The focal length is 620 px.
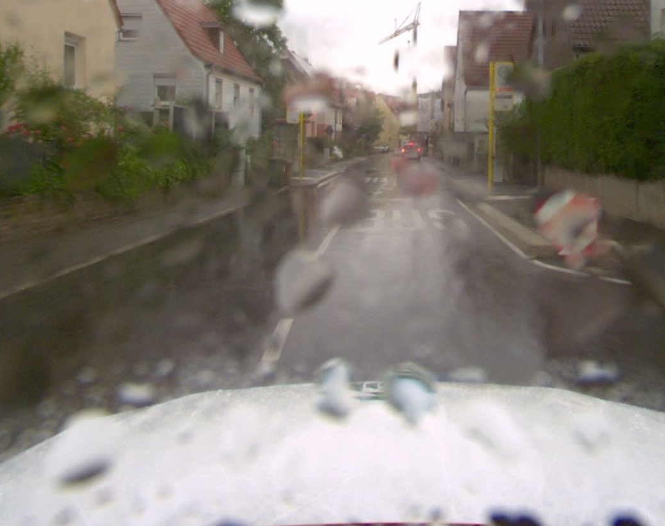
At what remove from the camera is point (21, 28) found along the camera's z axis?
41.2ft

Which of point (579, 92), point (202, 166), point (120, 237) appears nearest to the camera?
point (120, 237)

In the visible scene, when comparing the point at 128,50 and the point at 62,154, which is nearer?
the point at 62,154

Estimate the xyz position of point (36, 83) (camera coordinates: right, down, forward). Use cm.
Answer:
(-545, -330, 1136)

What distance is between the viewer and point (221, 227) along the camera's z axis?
2068cm

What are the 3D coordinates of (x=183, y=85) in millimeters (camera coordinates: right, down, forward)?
(-6007, -7110, 24493)

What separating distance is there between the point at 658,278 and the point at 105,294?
9.92 m

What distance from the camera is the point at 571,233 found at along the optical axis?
803 cm

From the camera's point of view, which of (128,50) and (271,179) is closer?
(271,179)

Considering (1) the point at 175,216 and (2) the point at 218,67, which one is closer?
(1) the point at 175,216

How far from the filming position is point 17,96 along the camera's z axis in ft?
35.1

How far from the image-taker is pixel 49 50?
533 inches

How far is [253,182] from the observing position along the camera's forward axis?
895 inches

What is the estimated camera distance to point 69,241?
9.86m

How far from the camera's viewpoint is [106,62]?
16253mm

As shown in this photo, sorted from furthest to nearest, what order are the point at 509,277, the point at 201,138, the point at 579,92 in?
the point at 201,138, the point at 579,92, the point at 509,277

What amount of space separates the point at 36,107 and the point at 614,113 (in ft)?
35.4

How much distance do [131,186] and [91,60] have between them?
445 centimetres

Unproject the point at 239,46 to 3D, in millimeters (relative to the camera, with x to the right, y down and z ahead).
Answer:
(-5729, -13152, 36745)

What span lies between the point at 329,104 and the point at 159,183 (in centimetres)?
5265

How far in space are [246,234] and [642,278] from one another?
16.1 metres

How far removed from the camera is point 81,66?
15.2 meters

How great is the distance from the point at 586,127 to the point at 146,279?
34.3 ft
